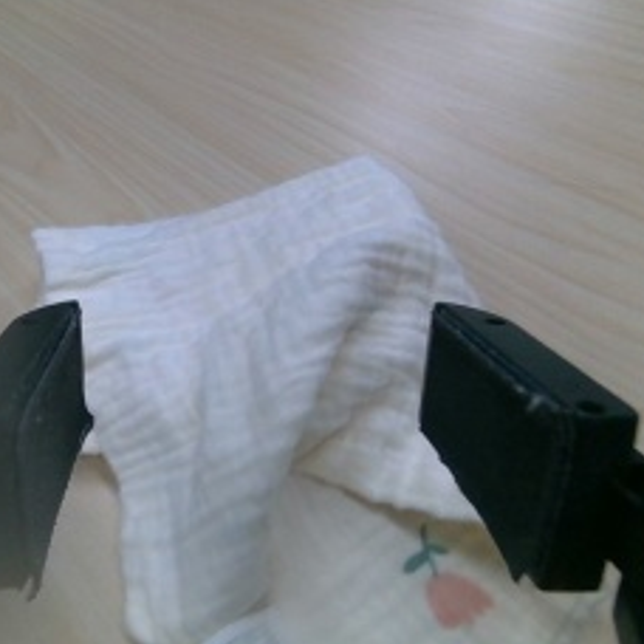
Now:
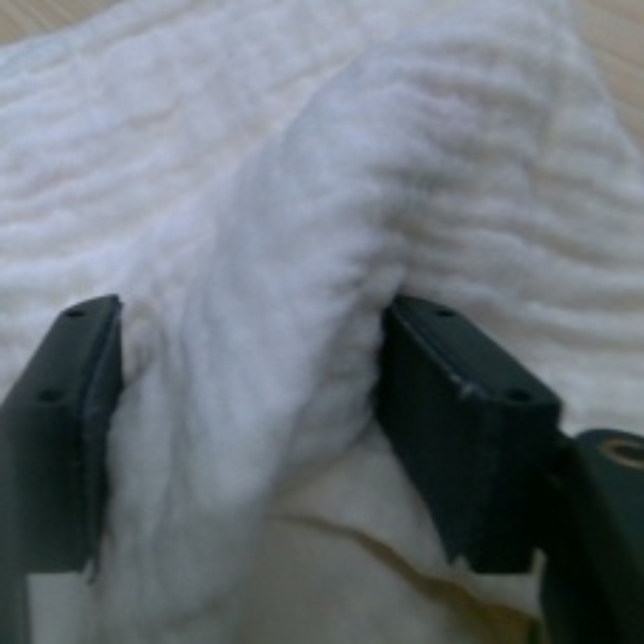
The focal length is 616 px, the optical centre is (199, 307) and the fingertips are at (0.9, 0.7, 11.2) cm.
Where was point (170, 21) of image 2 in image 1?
[239, 217]
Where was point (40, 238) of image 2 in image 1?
[164, 321]
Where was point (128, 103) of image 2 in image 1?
[214, 255]
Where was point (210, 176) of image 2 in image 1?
[255, 288]
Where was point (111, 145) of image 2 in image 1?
[204, 276]
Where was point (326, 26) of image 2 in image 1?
[320, 219]
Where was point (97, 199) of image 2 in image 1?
[195, 301]
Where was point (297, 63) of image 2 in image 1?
[304, 233]
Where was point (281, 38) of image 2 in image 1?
[294, 222]
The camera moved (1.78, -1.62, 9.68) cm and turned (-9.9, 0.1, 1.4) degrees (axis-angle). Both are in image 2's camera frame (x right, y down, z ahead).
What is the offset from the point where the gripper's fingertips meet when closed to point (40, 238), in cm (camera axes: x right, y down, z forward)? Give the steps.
Match in image 1: (164, 321)
Lens distortion: small
Without the rotation = (164, 321) rotated by (9.9, -0.1, -1.4) degrees = (162, 215)
Disparity in x = 162 − 40 = 122 px
Pixels from centre = 162 − 199 = -37 px
Depth = (focal length × move right − pixels from centre × move ahead) ÷ disparity = (616 × 1.78 − (-37) × 9.68) ÷ 122 = (1096.48 − (-358.16)) ÷ 122 = 1454.64 ÷ 122 = 11.9 cm
Right of the camera = (x − centre x) × depth ÷ focal length = (40 − 199) × 11.9 ÷ 616 = -3.1 cm
Down from the camera = (y − centre y) × depth ÷ focal length = (238 − 307) × 11.9 ÷ 616 = -1.3 cm
Offset = (right, down, depth) − fingertips = (-3.1, -1.3, 11.9) − (0.9, 0.7, 11.2) = (-4.0, -2.0, 0.7) cm
Would the fingertips close on that exact spot? maybe
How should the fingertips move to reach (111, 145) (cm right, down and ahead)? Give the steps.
Match in image 1: (204, 276)
Lens distortion: small
Without the rotation = (204, 276) rotated by (9.9, -0.1, -1.4) degrees = (201, 167)
Disparity in x = 201 − 111 = 90 px
Pixels from centre = 201 − 199 = 2 px
Depth = (focal length × move right − pixels from centre × move ahead) ÷ disparity = (616 × 1.78 − 2 × 9.68) ÷ 90 = (1096.48 − 19.36) ÷ 90 = 1077.12 ÷ 90 = 12.0 cm
Right of the camera = (x − centre x) × depth ÷ focal length = (111 − 199) × 12.0 ÷ 616 = -1.7 cm
Down from the camera = (y − centre y) × depth ÷ focal length = (145 − 307) × 12.0 ÷ 616 = -3.2 cm
Offset = (right, down, depth) − fingertips = (-1.7, -3.2, 12.0) − (0.9, 0.7, 11.2) = (-2.6, -3.9, 0.8) cm
Would the fingertips close on that exact spot? no
